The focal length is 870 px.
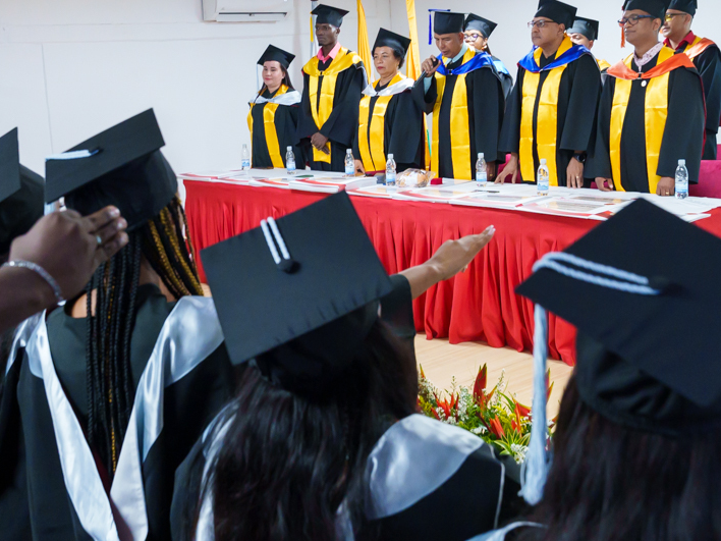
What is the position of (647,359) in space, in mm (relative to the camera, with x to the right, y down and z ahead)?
(260, 79, 798)

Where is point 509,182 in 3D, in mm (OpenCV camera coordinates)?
(994, -590, 5781)

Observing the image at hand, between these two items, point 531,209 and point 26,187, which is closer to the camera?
point 26,187

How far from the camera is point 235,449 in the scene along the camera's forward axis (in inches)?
43.9

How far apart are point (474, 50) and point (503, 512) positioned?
566 centimetres

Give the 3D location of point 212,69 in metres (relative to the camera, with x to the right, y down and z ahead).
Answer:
(-1.56, -2.12, 9.01)

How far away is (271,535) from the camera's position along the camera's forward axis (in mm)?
1067

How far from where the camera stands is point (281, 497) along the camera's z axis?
42.2 inches

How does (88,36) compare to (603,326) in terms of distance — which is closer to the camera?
(603,326)

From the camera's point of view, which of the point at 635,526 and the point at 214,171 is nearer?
the point at 635,526

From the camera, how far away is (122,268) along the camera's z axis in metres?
1.50

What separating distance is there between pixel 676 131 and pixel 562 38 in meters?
1.09

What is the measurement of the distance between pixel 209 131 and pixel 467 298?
4949 mm

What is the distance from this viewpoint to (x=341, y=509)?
1077mm

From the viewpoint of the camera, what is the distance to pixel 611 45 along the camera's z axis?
27.0 ft

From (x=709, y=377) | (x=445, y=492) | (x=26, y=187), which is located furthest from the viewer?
(x=26, y=187)

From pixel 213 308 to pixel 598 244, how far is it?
682 mm

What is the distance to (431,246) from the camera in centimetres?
496

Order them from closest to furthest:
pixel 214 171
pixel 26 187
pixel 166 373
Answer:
pixel 166 373
pixel 26 187
pixel 214 171

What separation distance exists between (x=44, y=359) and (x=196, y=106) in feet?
25.3

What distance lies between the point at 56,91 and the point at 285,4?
2.81 m

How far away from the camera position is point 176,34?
8699mm

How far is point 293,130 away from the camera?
7.44 m
